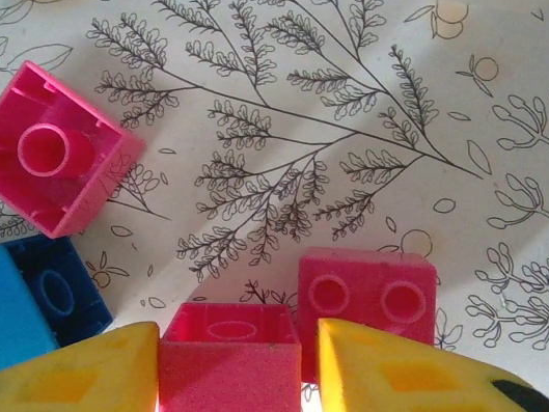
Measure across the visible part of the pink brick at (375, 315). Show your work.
Real span ≈ 3.3 cm
Endpoints: (298, 315), (434, 315)
Apparent span = 434 - 298 = 136 px
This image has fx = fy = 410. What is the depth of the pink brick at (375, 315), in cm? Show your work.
Depth = focal length · real span / apparent span = 410 · 3.3 / 136 = 9.9 cm
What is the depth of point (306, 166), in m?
0.119
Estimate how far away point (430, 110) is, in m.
0.117
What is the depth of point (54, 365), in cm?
7.1
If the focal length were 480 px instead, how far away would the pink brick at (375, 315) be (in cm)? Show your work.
Depth = focal length · real span / apparent span = 480 · 3.3 / 136 = 11.6 cm
